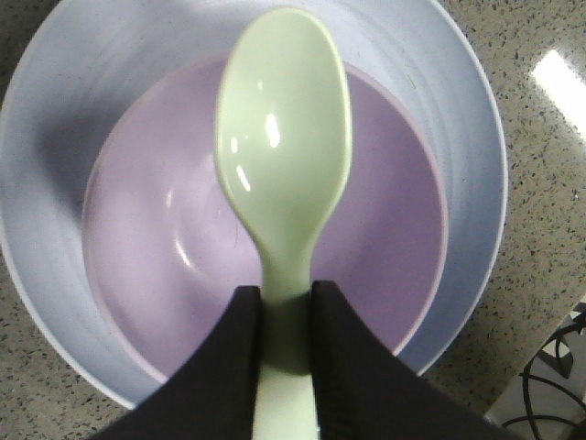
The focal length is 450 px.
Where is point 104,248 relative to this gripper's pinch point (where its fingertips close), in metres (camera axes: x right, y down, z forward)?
(-0.064, -0.011, 0.041)

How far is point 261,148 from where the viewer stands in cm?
11.9

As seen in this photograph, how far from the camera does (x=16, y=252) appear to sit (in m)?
0.173

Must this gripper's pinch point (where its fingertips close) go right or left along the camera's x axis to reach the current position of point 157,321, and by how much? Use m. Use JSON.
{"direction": "left", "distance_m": 0.048}

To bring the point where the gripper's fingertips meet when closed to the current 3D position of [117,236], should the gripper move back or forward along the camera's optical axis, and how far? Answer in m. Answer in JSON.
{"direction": "forward", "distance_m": 0.049}

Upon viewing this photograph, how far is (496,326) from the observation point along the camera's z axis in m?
0.245

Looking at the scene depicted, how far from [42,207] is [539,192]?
0.790 ft

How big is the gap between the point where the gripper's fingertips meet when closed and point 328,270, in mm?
91

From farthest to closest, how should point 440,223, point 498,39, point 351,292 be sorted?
1. point 498,39
2. point 351,292
3. point 440,223

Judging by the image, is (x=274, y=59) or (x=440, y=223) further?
(x=440, y=223)

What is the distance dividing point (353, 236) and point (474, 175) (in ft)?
0.216

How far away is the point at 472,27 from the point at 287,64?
15.9 cm

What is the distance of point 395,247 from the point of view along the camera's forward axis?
0.626 feet

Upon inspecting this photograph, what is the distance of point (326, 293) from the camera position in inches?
4.31

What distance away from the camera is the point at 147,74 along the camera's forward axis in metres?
0.197

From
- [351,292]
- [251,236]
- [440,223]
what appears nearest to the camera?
[251,236]

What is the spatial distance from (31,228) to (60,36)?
7.5cm

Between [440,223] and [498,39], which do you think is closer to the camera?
[440,223]

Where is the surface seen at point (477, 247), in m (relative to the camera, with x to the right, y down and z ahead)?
(0.091, 0.024, 0.215)

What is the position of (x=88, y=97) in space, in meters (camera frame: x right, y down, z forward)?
(-0.080, -0.041, 0.188)

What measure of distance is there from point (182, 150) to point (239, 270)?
6.1 centimetres

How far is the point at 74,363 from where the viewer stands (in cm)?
17.7

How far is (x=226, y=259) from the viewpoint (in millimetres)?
209

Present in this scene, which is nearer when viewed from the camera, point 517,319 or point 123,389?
point 123,389

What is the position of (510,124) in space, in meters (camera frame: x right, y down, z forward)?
(0.119, -0.038, 0.240)

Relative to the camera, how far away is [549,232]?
0.247 metres
